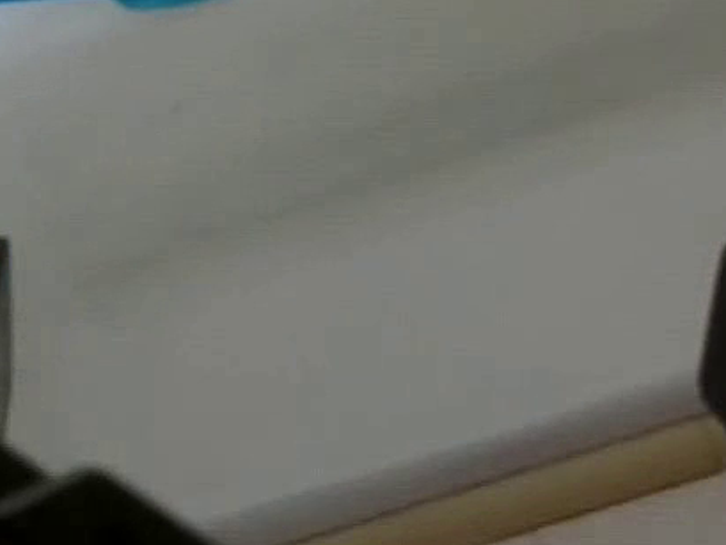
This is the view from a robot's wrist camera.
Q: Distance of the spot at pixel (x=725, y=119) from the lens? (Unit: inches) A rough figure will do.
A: The depth is 30 in.
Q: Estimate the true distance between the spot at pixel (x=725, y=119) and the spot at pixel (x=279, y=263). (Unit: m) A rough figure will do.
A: Around 0.26 m, point to point.
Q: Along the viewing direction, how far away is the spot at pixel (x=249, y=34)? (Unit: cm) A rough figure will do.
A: The camera is 67 cm from the spot at pixel (x=249, y=34).
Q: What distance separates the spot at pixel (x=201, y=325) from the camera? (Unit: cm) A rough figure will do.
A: Close to 74 cm.
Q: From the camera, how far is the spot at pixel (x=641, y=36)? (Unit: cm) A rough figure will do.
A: Depth: 74 cm.
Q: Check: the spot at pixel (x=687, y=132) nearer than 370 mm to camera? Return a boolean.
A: False
